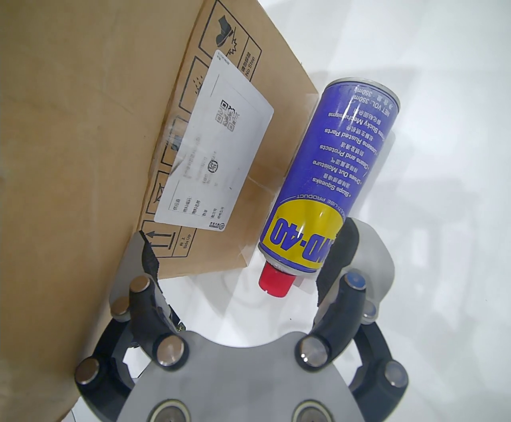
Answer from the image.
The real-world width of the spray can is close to 6 centimetres.
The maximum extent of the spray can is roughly 21 centimetres.
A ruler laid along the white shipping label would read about 14 centimetres.
